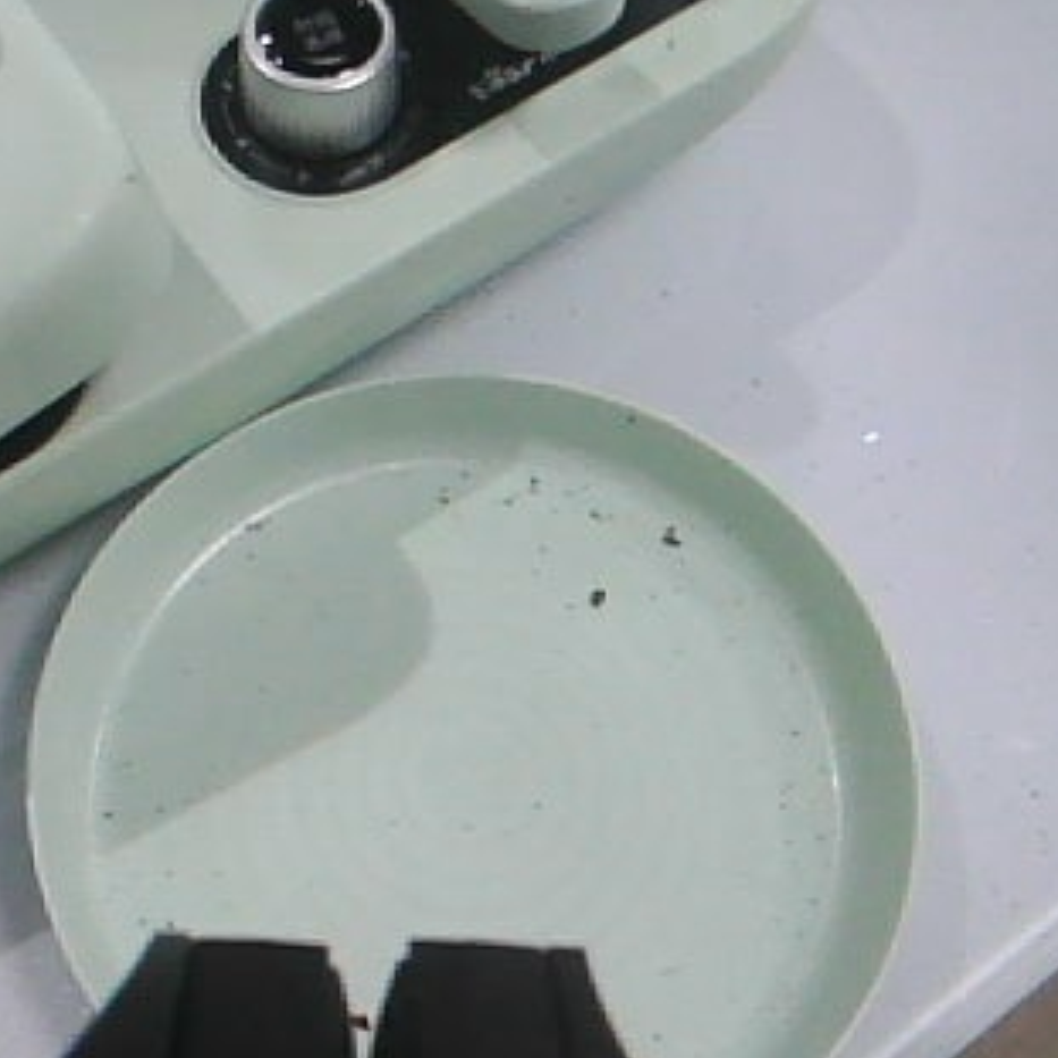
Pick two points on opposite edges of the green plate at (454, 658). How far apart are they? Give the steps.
Real span ≈ 18.3 cm
Edge pixels: (63, 622), (913, 844)
Apparent span = √((913 − 63)² + (844 − 622)²) = 879 px
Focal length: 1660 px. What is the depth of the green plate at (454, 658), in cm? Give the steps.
Depth = focal length × real span ÷ apparent span = 1660 × 18.3 ÷ 879 = 34.6 cm
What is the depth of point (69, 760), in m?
0.352
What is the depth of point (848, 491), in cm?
39.3
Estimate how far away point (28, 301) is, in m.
0.286
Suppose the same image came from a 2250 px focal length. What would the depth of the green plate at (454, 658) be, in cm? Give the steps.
Depth = focal length × real span ÷ apparent span = 2250 × 18.3 ÷ 879 = 46.8 cm
